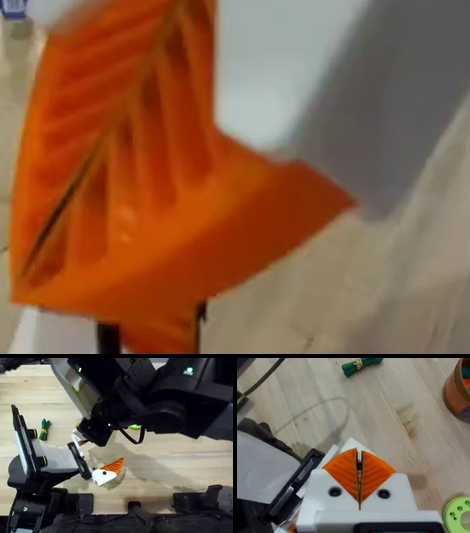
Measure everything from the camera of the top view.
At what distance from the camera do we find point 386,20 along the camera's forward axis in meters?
0.094

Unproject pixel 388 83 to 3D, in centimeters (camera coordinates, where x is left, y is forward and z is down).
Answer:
(-2.4, 10.0, -1.4)

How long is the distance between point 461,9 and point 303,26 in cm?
2.9

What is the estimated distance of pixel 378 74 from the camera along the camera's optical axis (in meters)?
0.098

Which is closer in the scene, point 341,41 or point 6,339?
point 341,41

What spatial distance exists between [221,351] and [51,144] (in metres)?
0.247

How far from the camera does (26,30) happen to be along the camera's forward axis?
0.731 metres

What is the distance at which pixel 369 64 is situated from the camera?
0.096 metres

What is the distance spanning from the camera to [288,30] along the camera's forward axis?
3.78 inches

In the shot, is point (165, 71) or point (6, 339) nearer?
point (165, 71)

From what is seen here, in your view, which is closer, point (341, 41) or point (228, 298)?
point (341, 41)

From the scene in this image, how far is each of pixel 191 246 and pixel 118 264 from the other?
0.052ft

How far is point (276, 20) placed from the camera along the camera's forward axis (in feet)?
0.321

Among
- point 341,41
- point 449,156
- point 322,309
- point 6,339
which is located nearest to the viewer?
point 341,41

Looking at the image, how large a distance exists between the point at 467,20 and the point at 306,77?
0.034 m

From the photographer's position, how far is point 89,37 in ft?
0.499

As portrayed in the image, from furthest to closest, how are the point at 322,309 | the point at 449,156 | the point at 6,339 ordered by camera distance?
the point at 449,156
the point at 322,309
the point at 6,339

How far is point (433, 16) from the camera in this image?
10.1 cm

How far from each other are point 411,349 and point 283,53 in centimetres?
32.1

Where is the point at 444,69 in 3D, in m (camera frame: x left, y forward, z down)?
(-0.035, 0.109, -0.018)

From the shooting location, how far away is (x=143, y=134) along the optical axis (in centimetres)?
12.4

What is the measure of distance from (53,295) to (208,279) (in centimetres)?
3.3

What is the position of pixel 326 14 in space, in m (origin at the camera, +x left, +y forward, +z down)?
(-0.013, 0.094, -0.023)
